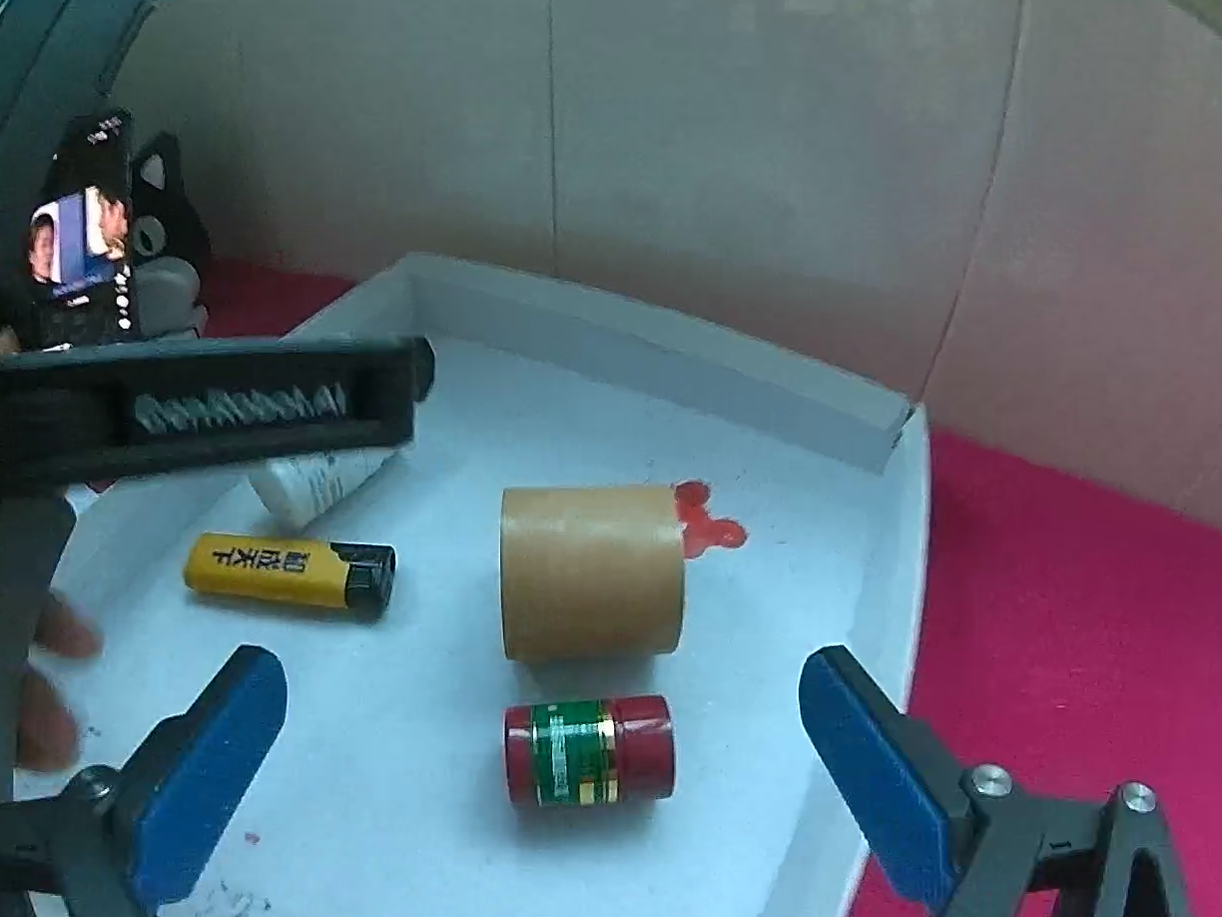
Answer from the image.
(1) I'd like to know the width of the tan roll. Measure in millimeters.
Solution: 47 millimeters
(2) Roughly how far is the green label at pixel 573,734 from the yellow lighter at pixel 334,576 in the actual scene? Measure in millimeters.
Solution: 98 millimeters
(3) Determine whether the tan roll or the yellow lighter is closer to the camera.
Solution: The tan roll
